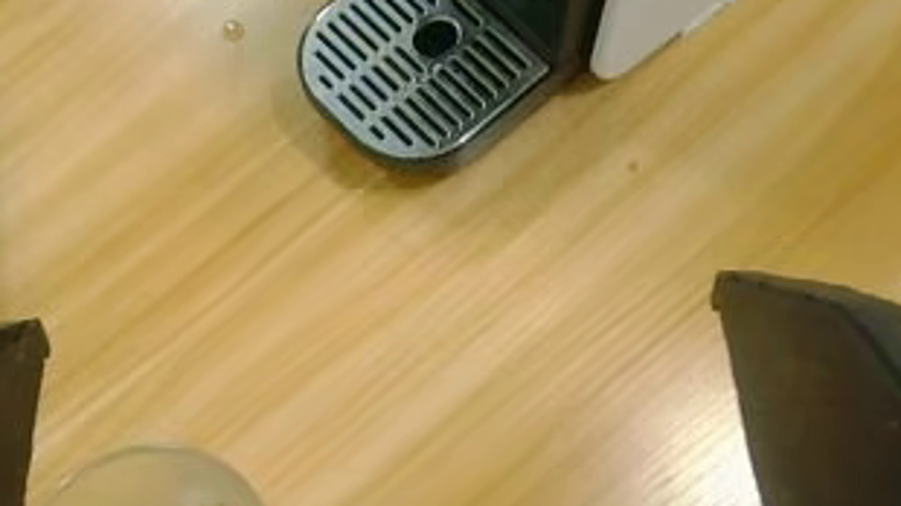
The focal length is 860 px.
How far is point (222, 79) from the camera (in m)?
0.37
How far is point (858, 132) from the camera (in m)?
0.34
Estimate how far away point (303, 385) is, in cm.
33.0
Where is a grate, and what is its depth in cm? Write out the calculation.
Pixel: (405, 59)
Edge pixels: (347, 131), (475, 4)
Size in the image = √((475 - 347)² + (131 - 4)²) = 180 px
True size ≈ 7.3 cm
Depth = focal length × true size / size in the image = 860 × 7.3 / 180 = 34.9 cm
